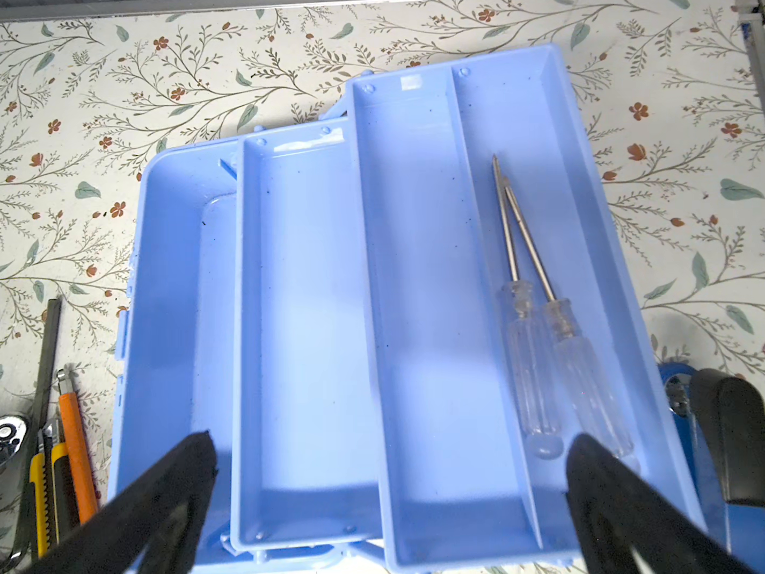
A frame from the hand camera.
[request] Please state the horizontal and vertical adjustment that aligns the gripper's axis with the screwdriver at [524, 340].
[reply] 6.6 centimeters to the right, then 2.6 centimeters down
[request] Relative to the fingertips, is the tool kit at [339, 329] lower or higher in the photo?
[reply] higher
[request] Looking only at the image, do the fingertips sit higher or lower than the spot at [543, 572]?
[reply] higher
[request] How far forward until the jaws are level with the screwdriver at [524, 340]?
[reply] about 7.2 centimeters
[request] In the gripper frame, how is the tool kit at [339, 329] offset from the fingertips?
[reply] 3.0 centimeters to the left, then 5.8 centimeters down, then 12.2 centimeters forward
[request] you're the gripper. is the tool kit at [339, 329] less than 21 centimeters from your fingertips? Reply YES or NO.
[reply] YES
